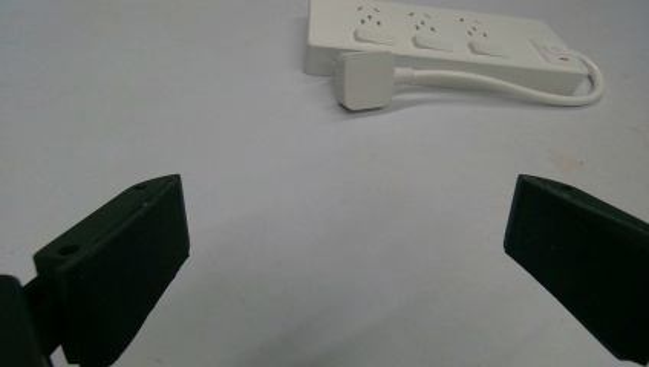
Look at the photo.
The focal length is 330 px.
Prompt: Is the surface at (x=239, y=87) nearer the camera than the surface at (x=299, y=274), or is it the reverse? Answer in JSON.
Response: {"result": "surface at (x=299, y=274)"}

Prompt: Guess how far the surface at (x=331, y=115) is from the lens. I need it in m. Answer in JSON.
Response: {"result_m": 0.216}

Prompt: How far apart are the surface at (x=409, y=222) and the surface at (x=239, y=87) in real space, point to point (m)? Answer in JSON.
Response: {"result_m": 0.144}

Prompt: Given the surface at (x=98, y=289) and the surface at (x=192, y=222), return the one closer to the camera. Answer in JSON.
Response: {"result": "surface at (x=98, y=289)"}

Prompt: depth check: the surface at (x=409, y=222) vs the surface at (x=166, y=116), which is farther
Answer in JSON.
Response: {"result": "surface at (x=166, y=116)"}

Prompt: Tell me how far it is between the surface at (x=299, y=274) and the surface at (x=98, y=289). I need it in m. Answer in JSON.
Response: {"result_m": 0.096}

